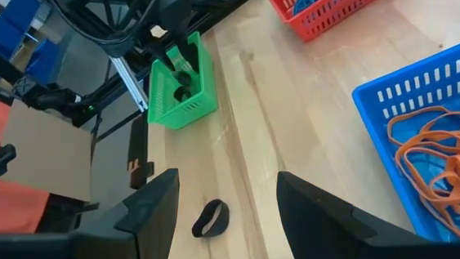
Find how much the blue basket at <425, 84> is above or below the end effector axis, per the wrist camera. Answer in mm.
up 18 mm
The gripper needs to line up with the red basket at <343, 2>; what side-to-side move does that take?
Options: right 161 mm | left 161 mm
right 161 mm
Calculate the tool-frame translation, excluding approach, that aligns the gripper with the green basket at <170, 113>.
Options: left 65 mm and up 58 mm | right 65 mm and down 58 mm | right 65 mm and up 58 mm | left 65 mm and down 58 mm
left 65 mm and down 58 mm
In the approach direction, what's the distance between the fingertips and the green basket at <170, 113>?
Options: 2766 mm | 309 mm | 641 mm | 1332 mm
309 mm
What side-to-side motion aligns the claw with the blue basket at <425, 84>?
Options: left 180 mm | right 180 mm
right 180 mm
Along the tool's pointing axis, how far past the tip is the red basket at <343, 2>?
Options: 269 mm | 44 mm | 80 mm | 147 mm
269 mm
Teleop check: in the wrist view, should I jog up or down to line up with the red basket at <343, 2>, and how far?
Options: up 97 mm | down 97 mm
up 97 mm
